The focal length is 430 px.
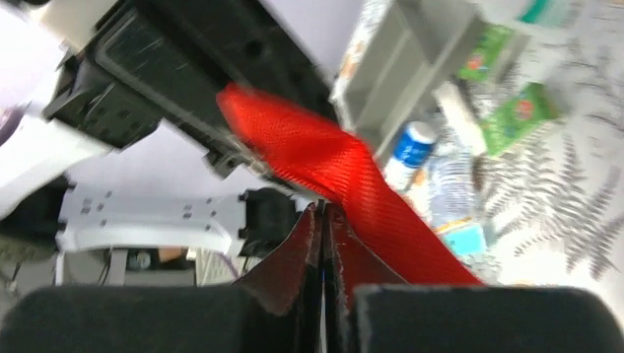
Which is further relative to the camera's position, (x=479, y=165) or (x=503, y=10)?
(x=479, y=165)

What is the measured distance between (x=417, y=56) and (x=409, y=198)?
6.11 inches

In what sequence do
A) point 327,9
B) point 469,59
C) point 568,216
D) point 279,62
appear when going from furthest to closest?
1. point 327,9
2. point 469,59
3. point 568,216
4. point 279,62

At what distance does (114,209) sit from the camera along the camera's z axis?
1.553ft

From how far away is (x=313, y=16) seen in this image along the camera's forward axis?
696 mm

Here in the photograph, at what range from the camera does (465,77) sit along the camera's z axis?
0.365 meters

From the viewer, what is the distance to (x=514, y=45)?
0.334 m

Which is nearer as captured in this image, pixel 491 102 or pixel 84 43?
pixel 84 43

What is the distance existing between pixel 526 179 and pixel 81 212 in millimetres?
434

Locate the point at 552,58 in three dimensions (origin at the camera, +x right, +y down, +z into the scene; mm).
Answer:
(181, -88, 309)

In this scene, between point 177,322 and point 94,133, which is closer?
point 177,322

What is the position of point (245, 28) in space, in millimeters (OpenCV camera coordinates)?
(-26, -58, 164)

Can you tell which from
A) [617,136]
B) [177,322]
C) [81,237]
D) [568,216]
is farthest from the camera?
[81,237]

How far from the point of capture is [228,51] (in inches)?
6.49

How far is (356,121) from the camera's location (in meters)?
0.539

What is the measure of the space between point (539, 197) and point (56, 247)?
0.463m

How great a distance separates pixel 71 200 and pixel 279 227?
0.229 metres

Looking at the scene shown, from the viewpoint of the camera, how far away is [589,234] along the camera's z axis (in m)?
0.270

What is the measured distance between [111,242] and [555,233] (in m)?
0.434

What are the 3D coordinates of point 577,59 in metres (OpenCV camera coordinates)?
(0.187, -0.082, 0.289)

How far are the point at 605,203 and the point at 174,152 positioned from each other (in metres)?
0.704

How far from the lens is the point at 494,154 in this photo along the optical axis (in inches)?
13.01

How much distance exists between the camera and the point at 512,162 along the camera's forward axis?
335 millimetres
